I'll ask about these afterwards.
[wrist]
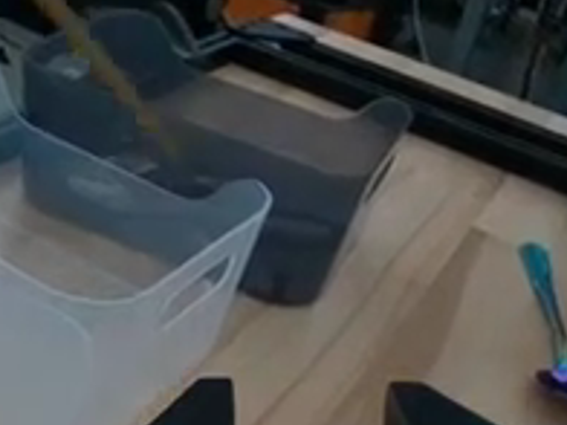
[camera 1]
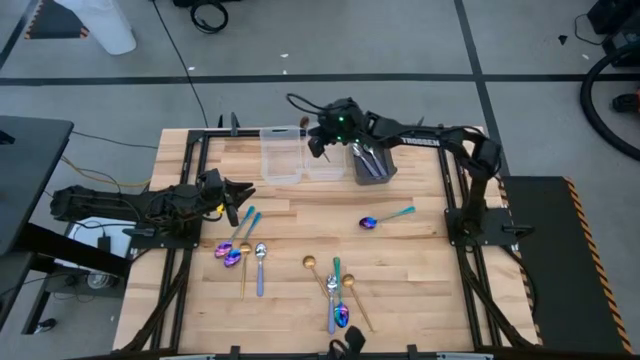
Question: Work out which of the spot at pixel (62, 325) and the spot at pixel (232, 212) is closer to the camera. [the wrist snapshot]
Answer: the spot at pixel (62, 325)

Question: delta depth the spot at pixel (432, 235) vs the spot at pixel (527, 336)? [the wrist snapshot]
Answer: 80 millimetres

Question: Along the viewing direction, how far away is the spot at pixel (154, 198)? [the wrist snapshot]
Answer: 478 millimetres

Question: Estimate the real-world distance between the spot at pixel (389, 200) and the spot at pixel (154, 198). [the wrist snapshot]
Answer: 207 millimetres

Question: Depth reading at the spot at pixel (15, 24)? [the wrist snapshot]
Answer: 3171 millimetres

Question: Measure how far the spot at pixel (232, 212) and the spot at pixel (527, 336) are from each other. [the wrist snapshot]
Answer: 184 millimetres

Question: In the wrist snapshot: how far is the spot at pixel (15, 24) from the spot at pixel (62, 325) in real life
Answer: 3044 millimetres

